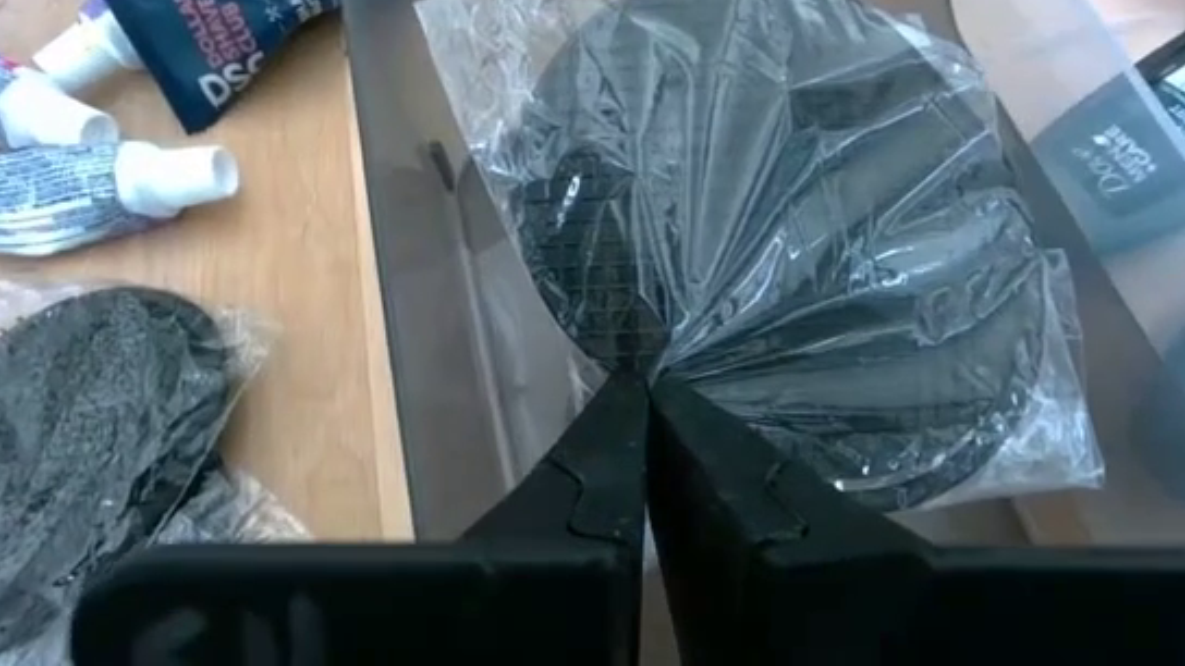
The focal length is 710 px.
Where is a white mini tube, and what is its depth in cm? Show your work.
Location: (31, 201)
Endpoints: (50, 149), (57, 251)
Size in pixels = √((57 - 50)² + (251 - 149)²) = 102 px
Real size ≈ 2.9 cm
Distance from the camera = focal length · real size / size in pixels = 710 · 2.9 / 102 = 20.2 cm
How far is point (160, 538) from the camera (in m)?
0.16
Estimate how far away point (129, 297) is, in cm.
19.0
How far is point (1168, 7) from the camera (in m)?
0.23
